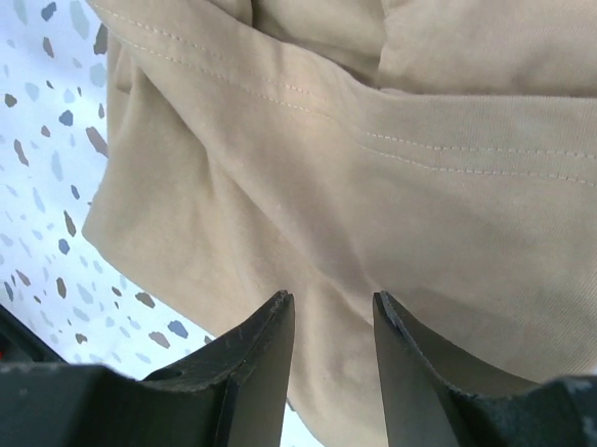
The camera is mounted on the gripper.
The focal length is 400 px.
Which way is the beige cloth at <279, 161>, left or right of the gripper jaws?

left

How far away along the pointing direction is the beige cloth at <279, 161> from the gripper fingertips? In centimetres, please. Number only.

4.8

